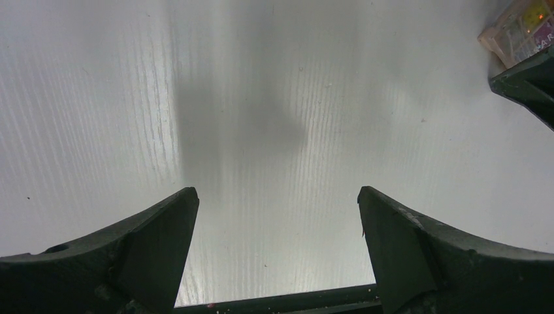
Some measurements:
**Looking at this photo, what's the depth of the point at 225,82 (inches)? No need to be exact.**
roughly 7 in

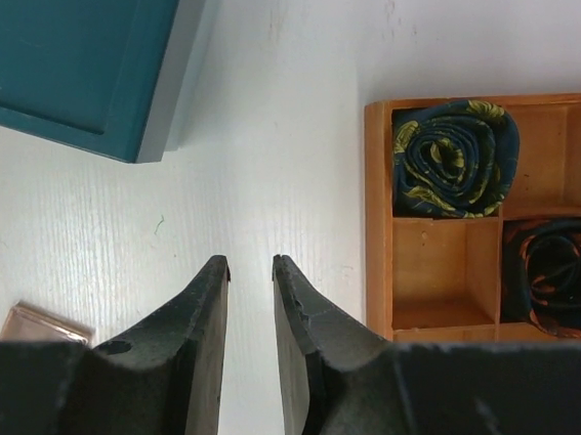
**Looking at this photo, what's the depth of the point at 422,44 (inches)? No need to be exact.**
roughly 14 in

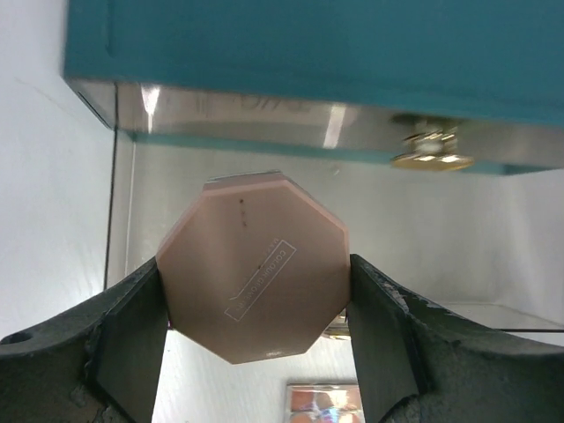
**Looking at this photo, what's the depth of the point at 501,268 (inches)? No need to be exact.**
roughly 14 in

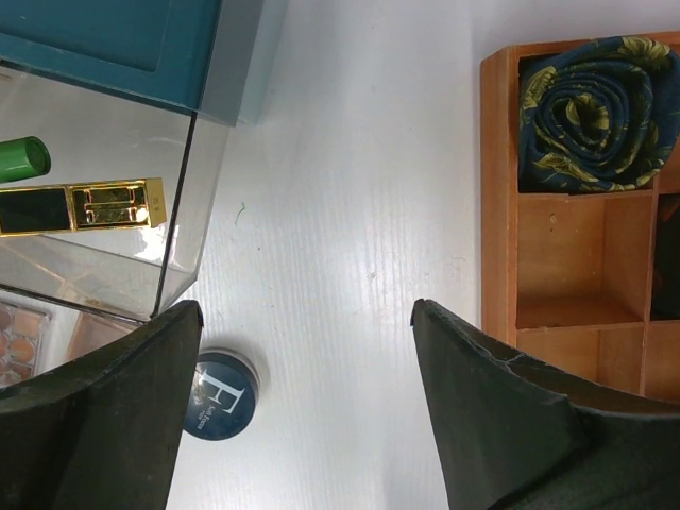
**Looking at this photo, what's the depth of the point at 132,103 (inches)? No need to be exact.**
roughly 12 in

